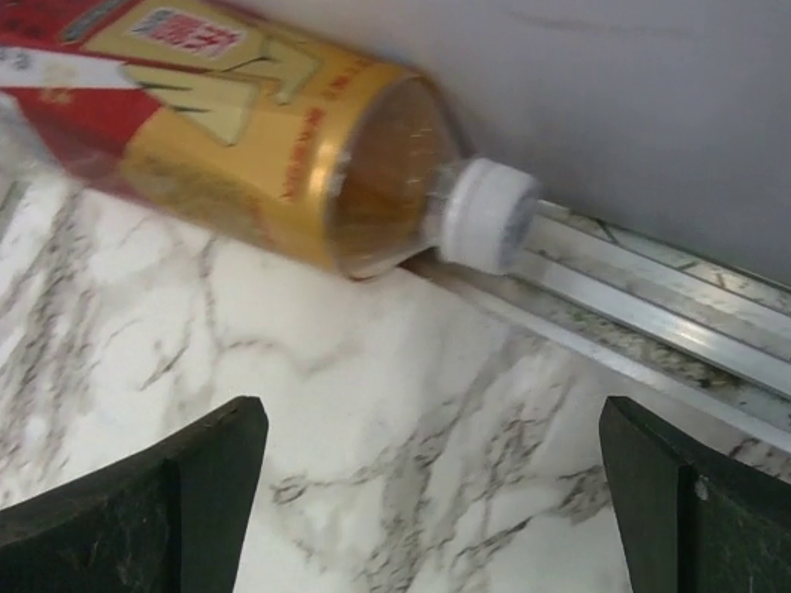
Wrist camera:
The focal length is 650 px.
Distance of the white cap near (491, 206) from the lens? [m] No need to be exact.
0.17
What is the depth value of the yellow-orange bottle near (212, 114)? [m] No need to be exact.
0.18
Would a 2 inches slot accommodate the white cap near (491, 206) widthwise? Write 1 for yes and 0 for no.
1
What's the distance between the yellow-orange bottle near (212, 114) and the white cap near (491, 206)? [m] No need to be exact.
0.08
